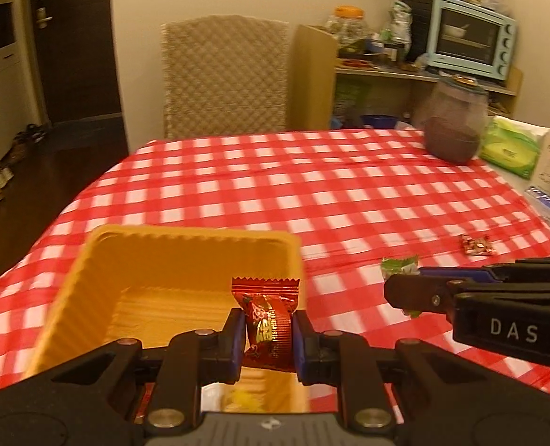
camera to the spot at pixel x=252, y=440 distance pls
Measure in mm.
roughly 54 millimetres
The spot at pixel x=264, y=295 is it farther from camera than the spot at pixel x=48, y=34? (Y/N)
N
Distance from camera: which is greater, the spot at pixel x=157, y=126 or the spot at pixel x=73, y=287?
the spot at pixel x=157, y=126
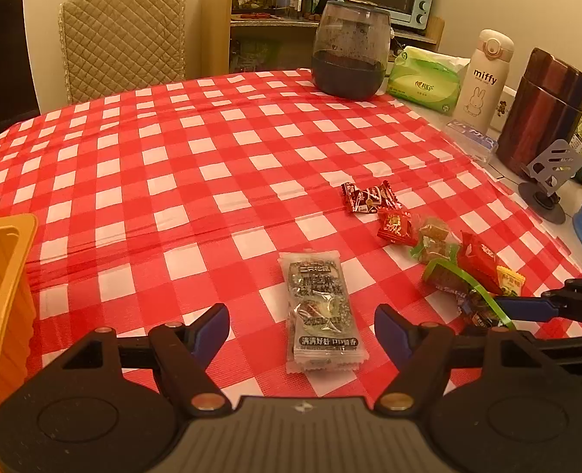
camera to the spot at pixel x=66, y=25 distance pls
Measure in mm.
roughly 650 millimetres
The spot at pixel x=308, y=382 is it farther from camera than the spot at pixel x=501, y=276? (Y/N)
N
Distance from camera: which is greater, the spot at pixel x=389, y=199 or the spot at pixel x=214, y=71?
the spot at pixel x=214, y=71
